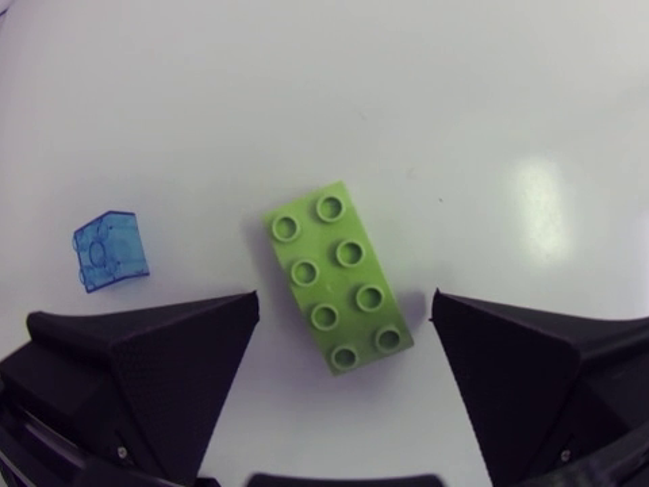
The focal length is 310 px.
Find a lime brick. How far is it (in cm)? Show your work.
Position in the image: (337, 276)
Endpoints: (295, 298), (378, 261)
Size in pixels = √((378 - 295)² + (298 - 261)²) = 91 px
Real size ≈ 3.0 cm
Depth = focal length · real size / size in pixels = 310 · 3.0 / 91 = 10.2 cm
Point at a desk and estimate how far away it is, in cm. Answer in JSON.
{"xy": [506, 108], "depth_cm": 12.0}
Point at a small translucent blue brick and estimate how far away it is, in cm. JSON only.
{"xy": [107, 250], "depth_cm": 10.5}
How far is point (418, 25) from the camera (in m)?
0.123
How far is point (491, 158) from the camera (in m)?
0.119
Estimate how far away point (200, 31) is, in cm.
12.8
